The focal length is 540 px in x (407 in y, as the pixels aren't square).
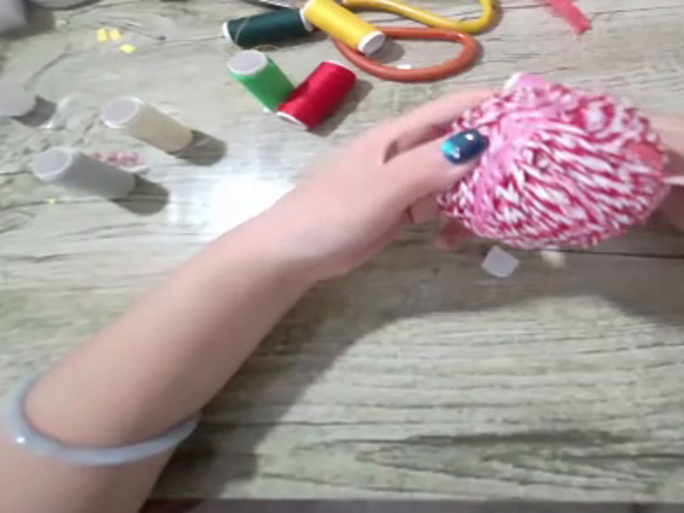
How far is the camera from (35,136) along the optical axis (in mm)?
369

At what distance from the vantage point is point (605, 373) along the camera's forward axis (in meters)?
0.253

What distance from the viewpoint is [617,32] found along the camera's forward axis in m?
0.272

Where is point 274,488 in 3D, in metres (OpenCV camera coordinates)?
(-0.024, 0.122, 0.288)

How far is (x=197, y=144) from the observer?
13.12 inches

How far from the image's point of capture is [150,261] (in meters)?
0.325

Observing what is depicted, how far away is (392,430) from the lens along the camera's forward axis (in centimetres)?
27.7

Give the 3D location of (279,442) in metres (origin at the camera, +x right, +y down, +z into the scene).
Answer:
(-0.024, 0.101, 0.290)

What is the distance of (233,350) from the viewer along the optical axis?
0.258m

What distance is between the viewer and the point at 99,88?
36.3 cm

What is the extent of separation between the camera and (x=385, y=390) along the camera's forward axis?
280 mm

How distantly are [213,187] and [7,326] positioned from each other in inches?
5.38

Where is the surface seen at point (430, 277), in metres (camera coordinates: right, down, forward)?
(0.044, 0.013, 0.281)
